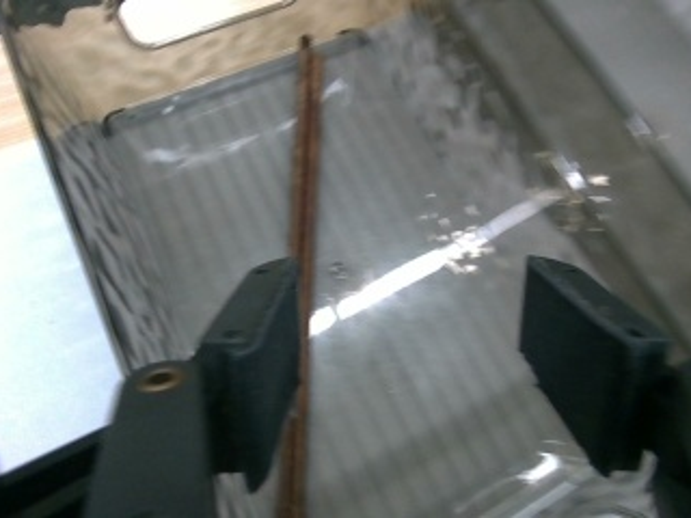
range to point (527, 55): 19.6 cm.
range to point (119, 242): 18.1 cm.
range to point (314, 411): 19.8 cm.
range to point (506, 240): 22.3 cm.
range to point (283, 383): 8.5 cm.
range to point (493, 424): 19.6 cm.
